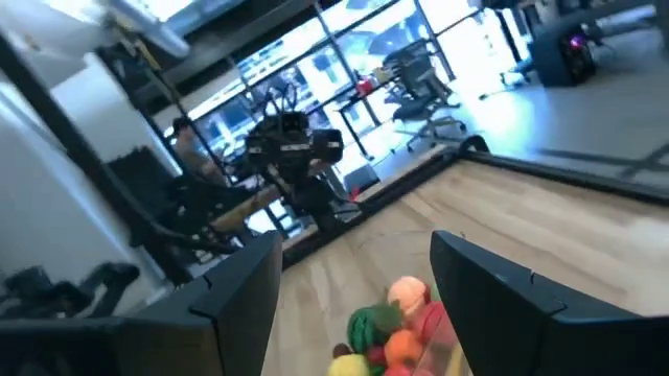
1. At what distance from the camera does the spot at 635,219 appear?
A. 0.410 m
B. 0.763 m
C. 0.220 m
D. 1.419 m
A
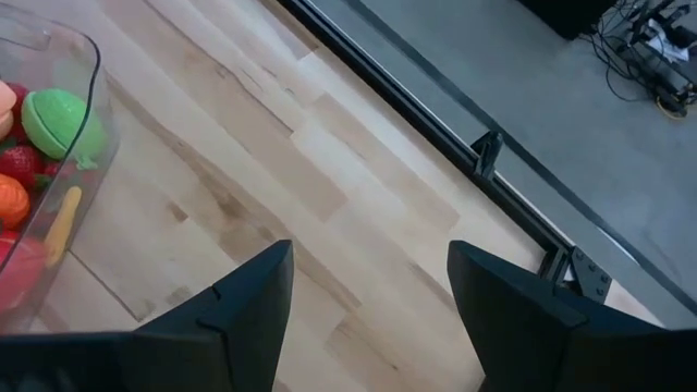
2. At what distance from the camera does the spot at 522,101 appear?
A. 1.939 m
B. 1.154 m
A
